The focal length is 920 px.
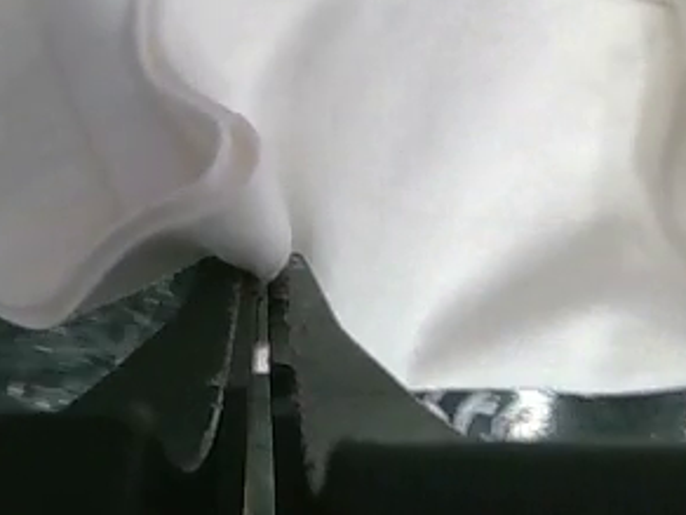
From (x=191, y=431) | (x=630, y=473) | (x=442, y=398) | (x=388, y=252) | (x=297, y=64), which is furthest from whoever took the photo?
(x=442, y=398)

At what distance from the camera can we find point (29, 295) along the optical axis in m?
0.137

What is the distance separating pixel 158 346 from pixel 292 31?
2.33 inches

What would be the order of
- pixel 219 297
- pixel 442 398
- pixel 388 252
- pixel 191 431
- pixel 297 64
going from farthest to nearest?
pixel 442 398 → pixel 388 252 → pixel 297 64 → pixel 219 297 → pixel 191 431

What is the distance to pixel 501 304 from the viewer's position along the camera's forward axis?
0.177m

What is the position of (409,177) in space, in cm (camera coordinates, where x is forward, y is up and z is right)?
(15.8, 1.4, 1.1)

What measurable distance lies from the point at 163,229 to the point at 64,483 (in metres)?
0.100

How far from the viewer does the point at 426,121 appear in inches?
6.08

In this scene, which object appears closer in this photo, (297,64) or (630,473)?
(630,473)

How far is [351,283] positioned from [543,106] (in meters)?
0.046

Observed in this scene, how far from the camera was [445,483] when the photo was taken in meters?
0.034

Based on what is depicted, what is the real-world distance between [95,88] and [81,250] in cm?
2.5

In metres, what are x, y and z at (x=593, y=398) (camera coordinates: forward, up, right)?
(0.224, -0.033, 0.058)

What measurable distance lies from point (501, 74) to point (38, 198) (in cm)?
7.9

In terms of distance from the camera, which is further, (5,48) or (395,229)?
(395,229)

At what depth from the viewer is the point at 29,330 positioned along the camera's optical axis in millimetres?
147

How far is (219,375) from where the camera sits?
0.094m

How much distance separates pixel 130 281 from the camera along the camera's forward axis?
5.40 inches

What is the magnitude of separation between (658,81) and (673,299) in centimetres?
4.4

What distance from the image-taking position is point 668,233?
18.3 centimetres

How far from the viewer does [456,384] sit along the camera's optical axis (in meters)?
0.184

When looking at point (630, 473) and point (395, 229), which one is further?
point (395, 229)

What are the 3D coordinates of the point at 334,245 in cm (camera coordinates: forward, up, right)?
(15.7, 0.2, -0.2)
